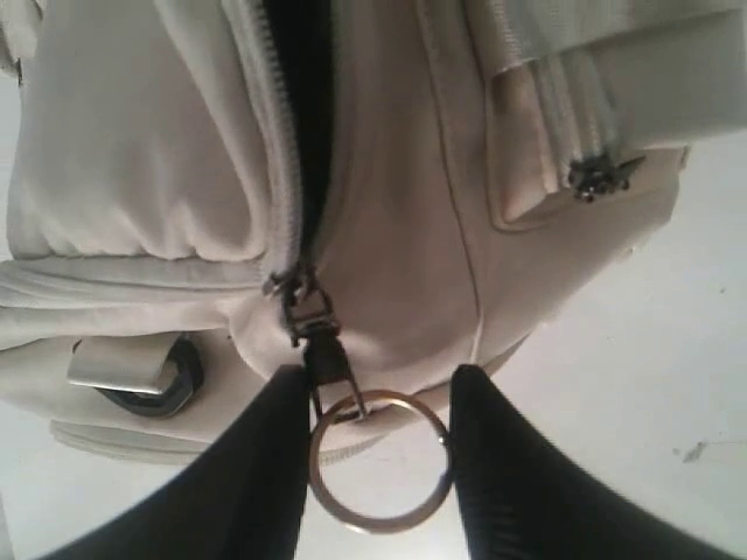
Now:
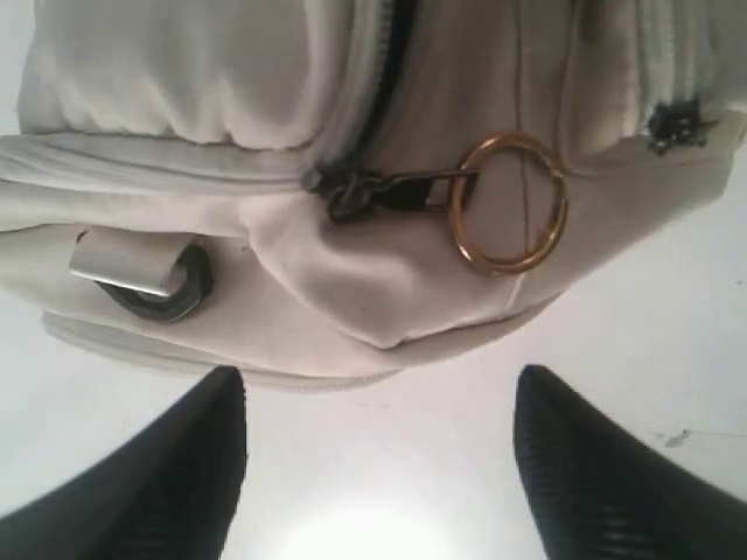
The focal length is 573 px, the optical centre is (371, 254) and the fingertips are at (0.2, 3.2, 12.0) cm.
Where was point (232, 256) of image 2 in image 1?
[219, 344]
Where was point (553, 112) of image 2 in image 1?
[483, 179]
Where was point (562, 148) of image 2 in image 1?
[495, 211]
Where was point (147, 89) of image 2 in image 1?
[117, 217]
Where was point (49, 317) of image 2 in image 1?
[56, 425]
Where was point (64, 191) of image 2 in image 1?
[55, 311]
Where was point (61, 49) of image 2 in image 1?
[37, 186]
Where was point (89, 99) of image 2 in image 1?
[67, 229]
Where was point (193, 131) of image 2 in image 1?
[162, 249]
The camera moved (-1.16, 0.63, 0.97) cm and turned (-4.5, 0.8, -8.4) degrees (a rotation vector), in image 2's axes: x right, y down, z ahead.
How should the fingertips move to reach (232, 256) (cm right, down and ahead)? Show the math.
Same point in image 1: (219, 344)
Lens distortion: small
With the camera's turn undone = (219, 344) rotated by (4.5, -0.8, 8.4) degrees = (203, 275)
Disparity in x = 203 - 232 = -29 px
Pixels from centre = 203 - 371 = -168 px
Depth = (focal length · move right - pixels from centre · move ahead) / disparity = (573 · (-1.16) - (-168) · 0.97) / (-29) = (-664.68 - (-162.96)) / (-29) = -501.72 / (-29) = 17.3 cm
Right of the camera = (x - centre x) · depth / focal length = (232 - 371) · 17.3 / 573 = -4.2 cm
Down from the camera = (y - centre y) · depth / focal length = (256 - 254) · 17.3 / 573 = 0.1 cm
From the fingertips = (right, down, depth) - fingertips = (-4.2, 0.1, 17.3) - (0.2, 3.2, 12.0) = (-4.4, -3.1, 5.3) cm
Between the fingers? no
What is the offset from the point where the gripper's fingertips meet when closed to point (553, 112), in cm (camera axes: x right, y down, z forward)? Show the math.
Same point in image 1: (483, 179)
Lens distortion: small
With the camera's turn undone = (483, 179) rotated by (4.5, -0.8, 8.4) degrees = (489, 150)
Disparity in x = 489 - 553 = -64 px
Pixels from centre = 489 - 371 = 118 px
Depth = (focal length · move right - pixels from centre · move ahead) / disparity = (573 · (-1.16) - 118 · 0.97) / (-64) = (-664.68 - 114.46) / (-64) = -779.14 / (-64) = 12.2 cm
Right of the camera = (x - centre x) · depth / focal length = (553 - 371) · 12.2 / 573 = 3.9 cm
Down from the camera = (y - centre y) · depth / focal length = (112 - 254) · 12.2 / 573 = -3.0 cm
From the fingertips = (right, down, depth) - fingertips = (3.9, -3.0, 12.2) - (0.2, 3.2, 12.0) = (3.7, -6.2, 0.2) cm
Between the fingers? no
